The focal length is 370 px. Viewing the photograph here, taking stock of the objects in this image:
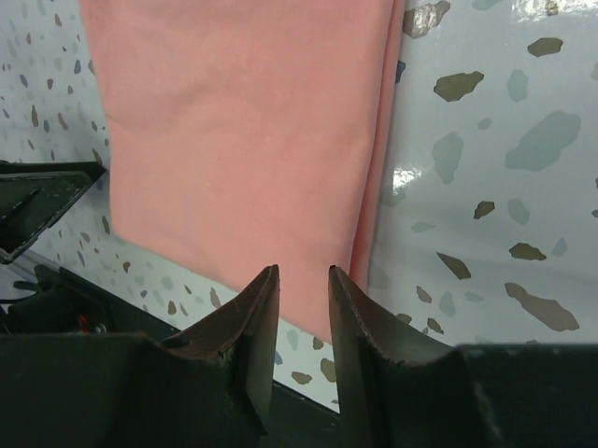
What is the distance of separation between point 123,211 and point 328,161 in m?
0.192

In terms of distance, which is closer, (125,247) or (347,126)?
(347,126)

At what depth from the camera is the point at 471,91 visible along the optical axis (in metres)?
0.148

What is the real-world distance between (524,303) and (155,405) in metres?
0.168

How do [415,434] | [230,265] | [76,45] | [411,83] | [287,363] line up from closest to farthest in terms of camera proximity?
1. [415,434]
2. [411,83]
3. [230,265]
4. [287,363]
5. [76,45]

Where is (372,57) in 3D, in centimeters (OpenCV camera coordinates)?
(2.8, -7.4, 15.7)

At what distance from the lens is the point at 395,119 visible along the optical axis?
16.9 centimetres

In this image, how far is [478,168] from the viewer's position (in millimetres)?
155

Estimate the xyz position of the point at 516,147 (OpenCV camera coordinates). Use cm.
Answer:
(8.3, -3.3, 14.5)

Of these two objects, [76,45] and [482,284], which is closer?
[482,284]

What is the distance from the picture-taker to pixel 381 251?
0.644ft

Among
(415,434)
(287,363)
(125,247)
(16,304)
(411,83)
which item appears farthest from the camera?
(16,304)

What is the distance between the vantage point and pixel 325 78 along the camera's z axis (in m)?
0.172

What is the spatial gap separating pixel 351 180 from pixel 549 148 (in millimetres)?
82

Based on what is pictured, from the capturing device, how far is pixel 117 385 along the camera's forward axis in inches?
1.24

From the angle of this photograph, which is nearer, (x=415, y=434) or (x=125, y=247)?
(x=415, y=434)

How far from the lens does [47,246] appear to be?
0.501 metres

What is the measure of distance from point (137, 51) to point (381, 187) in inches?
7.34

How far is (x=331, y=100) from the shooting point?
0.173 metres

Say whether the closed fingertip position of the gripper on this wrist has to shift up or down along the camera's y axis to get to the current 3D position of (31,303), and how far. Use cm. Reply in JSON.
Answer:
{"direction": "down", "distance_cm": 7.0}

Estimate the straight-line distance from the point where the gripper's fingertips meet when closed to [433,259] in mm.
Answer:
71

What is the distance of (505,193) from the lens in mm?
153

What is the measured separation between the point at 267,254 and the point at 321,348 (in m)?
0.078

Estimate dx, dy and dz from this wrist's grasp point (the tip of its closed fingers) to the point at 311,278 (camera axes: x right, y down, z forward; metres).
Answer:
(0.004, 0.009, 0.054)

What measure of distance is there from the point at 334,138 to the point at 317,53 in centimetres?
4.0

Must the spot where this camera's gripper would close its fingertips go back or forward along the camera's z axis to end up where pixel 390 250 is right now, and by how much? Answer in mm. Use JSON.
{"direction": "forward", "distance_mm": 44}

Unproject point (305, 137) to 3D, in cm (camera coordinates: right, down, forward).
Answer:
(-0.1, -4.7, 18.7)
